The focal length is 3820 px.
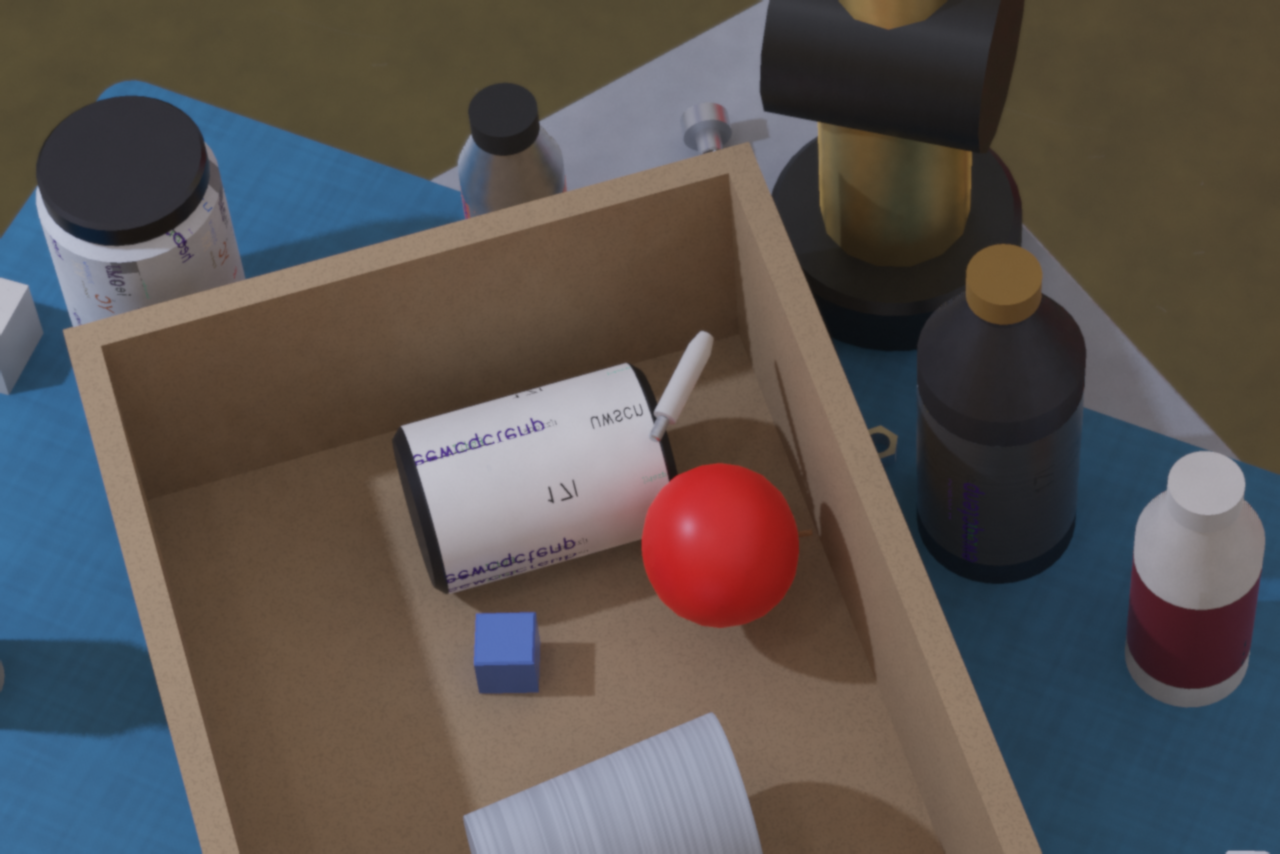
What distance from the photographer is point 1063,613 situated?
5.325ft

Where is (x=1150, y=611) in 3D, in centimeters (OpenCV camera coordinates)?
(20.7, 7.5, 154.8)

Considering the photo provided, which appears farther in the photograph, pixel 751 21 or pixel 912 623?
pixel 751 21

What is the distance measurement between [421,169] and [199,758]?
4.549 ft

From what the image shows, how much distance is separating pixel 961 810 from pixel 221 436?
1.245 feet

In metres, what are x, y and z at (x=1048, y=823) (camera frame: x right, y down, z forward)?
(0.168, 0.163, 1.567)

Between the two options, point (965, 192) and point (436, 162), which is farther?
point (436, 162)

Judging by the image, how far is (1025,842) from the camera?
4.685 ft

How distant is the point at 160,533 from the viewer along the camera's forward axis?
1.669 metres

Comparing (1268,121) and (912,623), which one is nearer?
(912,623)

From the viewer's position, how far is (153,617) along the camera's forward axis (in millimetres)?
1507

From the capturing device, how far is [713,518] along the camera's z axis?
61.24 inches

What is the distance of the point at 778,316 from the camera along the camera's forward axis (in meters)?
1.592

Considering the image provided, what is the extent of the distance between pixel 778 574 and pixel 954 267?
19.6cm

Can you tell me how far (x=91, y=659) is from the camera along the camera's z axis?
5.376 feet

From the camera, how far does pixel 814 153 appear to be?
5.665 ft

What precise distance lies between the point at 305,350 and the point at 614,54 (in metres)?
1.274
